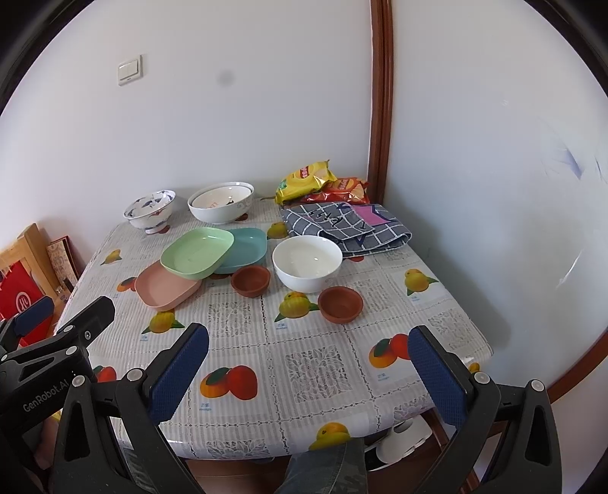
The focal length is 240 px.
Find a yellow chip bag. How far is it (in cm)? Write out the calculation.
Pixel: (309, 179)
Opposite edges: (275, 194), (329, 170)
Size in pixels = sqrt((329 - 275)^2 + (194 - 170)^2) = 59 px
Actual size ≈ 16.7 cm
Distance from the camera = focal length * actual size / size in pixels = 240 * 16.7 / 59 = 67.9 cm
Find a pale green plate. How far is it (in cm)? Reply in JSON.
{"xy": [201, 249], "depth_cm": 45.9}
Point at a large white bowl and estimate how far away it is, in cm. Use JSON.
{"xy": [307, 263], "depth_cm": 44.5}
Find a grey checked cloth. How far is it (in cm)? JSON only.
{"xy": [366, 228], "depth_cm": 53.1}
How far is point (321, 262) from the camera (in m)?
0.440
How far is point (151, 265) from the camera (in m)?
0.423
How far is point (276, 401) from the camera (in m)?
0.262
